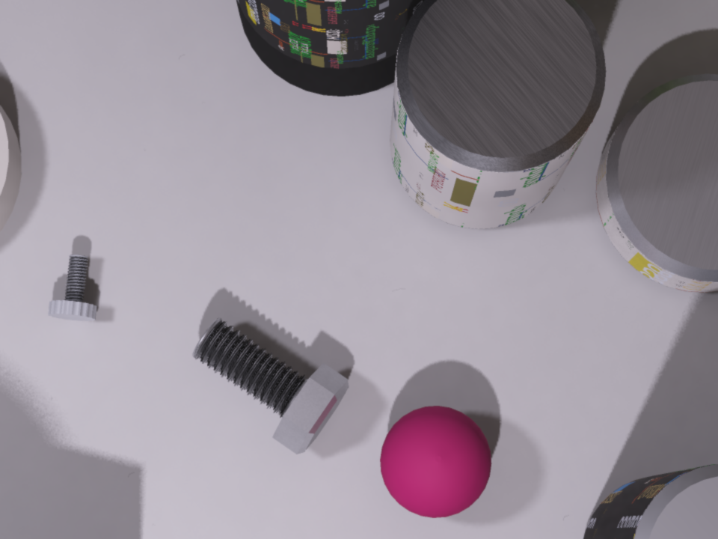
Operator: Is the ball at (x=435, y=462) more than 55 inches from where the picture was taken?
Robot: No
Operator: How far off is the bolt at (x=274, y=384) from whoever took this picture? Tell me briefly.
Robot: Estimated at 23.8 inches.
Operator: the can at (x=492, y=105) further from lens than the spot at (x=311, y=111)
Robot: No
